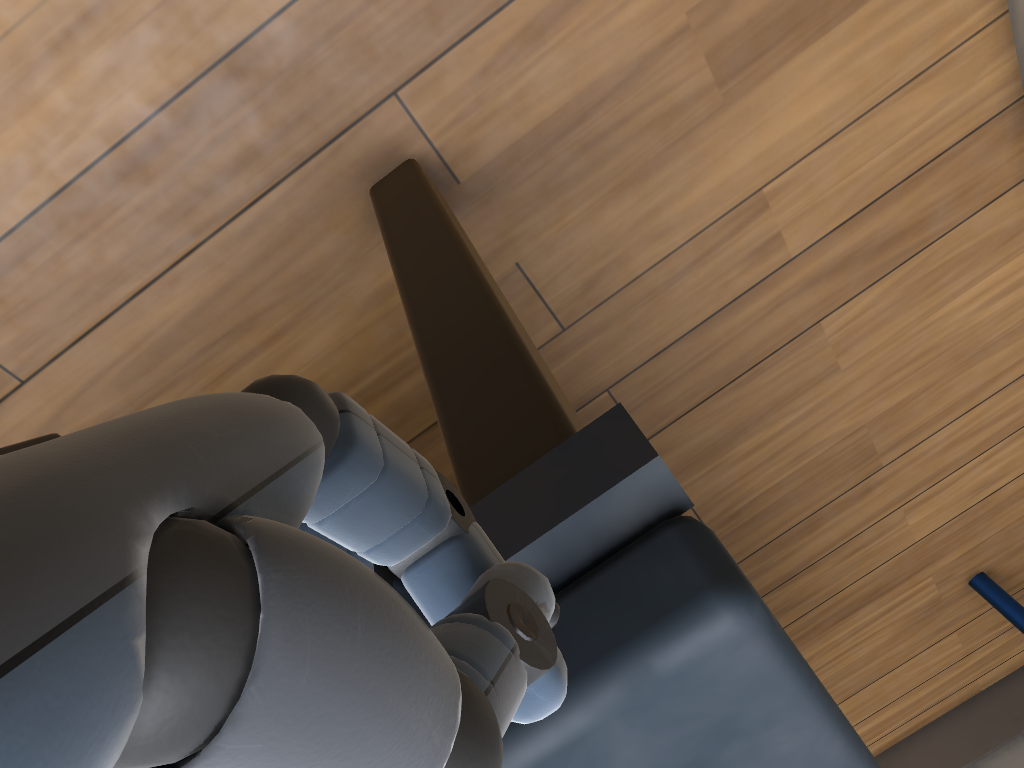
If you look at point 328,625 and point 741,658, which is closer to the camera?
point 328,625

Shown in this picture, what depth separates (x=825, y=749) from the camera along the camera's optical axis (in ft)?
0.87

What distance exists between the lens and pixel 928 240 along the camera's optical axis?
110.8cm

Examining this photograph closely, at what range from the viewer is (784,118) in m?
0.95

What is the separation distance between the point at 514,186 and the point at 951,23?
615 mm

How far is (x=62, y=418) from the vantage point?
90.8 centimetres

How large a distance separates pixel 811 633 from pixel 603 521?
4.975ft

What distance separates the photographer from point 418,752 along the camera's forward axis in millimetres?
79

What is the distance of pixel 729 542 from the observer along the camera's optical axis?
52.68 inches

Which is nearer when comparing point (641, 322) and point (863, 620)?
point (641, 322)

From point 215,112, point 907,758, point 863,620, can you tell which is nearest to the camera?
point 215,112

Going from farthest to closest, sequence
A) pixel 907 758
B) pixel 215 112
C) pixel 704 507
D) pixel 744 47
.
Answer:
pixel 907 758, pixel 704 507, pixel 744 47, pixel 215 112

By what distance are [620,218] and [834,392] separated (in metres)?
0.53

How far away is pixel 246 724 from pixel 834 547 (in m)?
1.54

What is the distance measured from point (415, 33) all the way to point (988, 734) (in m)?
2.07

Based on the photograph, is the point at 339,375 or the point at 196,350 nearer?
the point at 196,350

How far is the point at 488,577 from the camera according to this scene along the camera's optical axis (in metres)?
0.13

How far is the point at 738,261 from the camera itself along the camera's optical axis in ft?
3.42

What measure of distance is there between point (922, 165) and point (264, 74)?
897mm

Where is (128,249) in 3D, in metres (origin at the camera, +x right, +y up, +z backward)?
(-0.441, 0.155, -0.829)

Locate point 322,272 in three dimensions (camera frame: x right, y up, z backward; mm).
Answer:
(-236, 139, -899)

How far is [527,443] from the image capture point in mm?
360

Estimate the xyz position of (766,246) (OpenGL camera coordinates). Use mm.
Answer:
(367, 198, -1041)
